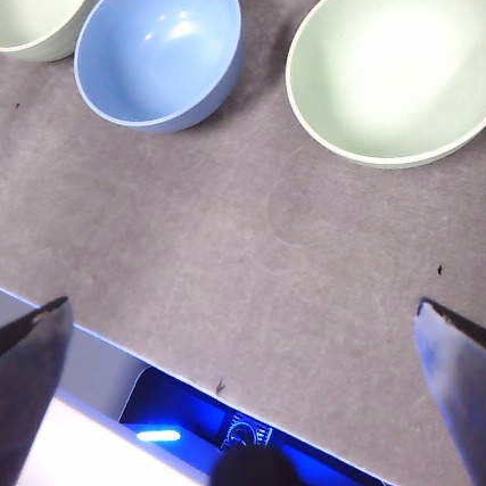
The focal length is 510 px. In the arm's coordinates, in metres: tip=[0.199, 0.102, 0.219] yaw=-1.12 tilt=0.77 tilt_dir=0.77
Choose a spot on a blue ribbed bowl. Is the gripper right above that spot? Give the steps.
Blue ribbed bowl: at (159, 42)
Spot straight below the gripper: (340, 365)
Gap right in the picture: about -0.135 m
Gap up in the picture: about 0.262 m
Picture right, in the arm's axes = (cos(yaw), sin(yaw)) = (cos(-1.12), sin(-1.12)) = (0.436, -0.900)
Picture up, in the arm's axes = (-sin(yaw), cos(yaw)) = (0.900, 0.436)
Move = gap right * picture right + gap up * picture up = -0.135 * (0.436, -0.900) + 0.262 * (0.900, 0.436) = (0.177, 0.236) m
New position = tip + move = (0.199, 0.102) + (0.177, 0.236) = (0.376, 0.338) m
Distance to move = sqrt(0.177^2 + 0.236^2) = 0.295 m
Lined up (within 0.02 m)? 0.295 >= 0.02, so no
